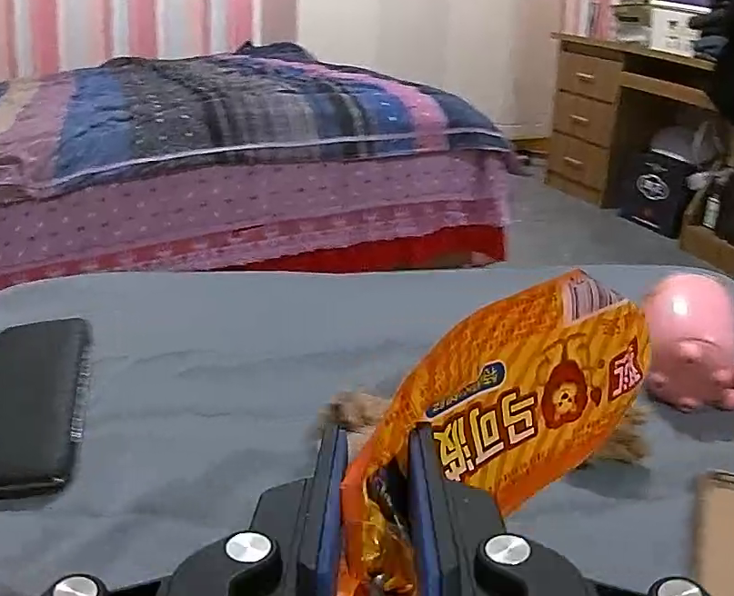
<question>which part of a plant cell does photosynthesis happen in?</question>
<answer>the chloroplasts</answer>
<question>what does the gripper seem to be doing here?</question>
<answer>picking up or moving a snack packet</answer>
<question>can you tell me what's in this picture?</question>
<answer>a gripper is holding an orange snack packet over a grey cloth surface, with a black case and a pink round object nearby and a bed and wooden desk in the background.</answer>
<question>Figure out whether point [135, 441] or the bed @ [85, 181] is nearer the camera. Return JSON.</question>
<answer>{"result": "point [135, 441]"}</answer>
<question>Which of these is closer to the viewer: the orange snack wrapper @ [521, 399] or the black wallet @ [21, 408]? Return JSON.</question>
<answer>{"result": "orange snack wrapper"}</answer>
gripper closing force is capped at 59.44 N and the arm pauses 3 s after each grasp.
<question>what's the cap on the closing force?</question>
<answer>the closing force is capped at 59.44 N.</answer>
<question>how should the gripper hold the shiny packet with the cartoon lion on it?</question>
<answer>pinch it gently but firmly near one end so it doesn't slip or tear.</answer>
